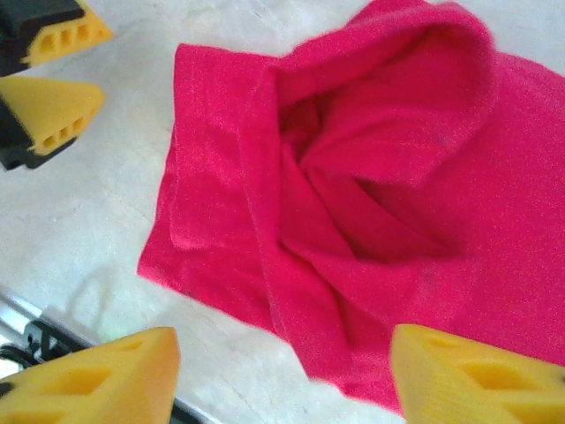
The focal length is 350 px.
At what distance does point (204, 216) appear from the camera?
239 millimetres

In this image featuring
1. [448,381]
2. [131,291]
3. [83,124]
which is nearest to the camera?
[448,381]

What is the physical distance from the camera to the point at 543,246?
18.3cm

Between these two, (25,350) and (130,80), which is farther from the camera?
(25,350)

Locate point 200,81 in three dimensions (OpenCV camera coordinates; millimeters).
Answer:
(-52, -88, 231)

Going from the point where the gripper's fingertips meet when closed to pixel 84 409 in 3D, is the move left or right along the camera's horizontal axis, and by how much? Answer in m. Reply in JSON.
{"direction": "left", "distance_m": 0.034}

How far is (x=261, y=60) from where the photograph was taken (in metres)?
0.218

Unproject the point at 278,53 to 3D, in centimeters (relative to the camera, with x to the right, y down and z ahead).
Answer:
(0.0, -10.2, 22.1)

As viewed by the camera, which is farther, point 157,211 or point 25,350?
point 25,350

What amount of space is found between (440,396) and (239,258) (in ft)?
0.623

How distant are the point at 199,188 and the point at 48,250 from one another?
0.184 metres

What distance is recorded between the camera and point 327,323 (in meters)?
0.181

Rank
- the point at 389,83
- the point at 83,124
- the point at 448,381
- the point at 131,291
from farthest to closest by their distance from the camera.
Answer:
the point at 131,291 > the point at 83,124 > the point at 389,83 > the point at 448,381

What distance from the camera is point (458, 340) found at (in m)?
0.078

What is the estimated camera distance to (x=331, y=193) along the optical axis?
0.191 meters

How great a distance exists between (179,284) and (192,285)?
10mm

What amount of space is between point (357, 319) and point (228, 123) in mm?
144

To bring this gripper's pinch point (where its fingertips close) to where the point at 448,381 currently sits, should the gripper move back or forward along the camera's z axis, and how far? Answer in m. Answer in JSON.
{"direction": "back", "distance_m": 0.030}

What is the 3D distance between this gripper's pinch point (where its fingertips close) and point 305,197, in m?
0.107

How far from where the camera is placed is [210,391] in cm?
28.7

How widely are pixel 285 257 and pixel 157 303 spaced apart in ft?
0.527

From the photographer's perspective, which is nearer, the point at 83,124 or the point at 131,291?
the point at 83,124

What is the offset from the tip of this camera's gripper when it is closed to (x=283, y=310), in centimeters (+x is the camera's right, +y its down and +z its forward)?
(0.1, 1.4, 8.4)

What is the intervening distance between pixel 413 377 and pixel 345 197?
12.1cm

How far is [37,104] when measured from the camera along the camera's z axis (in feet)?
0.696

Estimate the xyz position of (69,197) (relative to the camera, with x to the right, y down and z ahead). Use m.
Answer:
(-0.181, -0.014, 0.298)

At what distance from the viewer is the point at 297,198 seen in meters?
0.189
